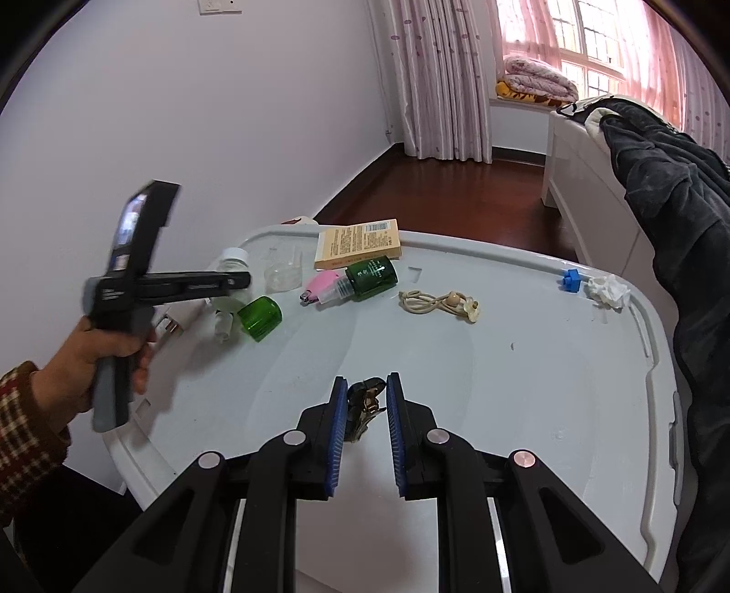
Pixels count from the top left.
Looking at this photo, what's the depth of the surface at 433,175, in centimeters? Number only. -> 147.4
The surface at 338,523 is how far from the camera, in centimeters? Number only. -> 15.9
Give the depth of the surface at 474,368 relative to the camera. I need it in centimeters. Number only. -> 22.8
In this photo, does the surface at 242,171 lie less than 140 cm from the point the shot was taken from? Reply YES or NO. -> YES.
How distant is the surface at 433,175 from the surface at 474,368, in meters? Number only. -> 1.554
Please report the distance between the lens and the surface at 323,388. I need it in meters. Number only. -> 0.242
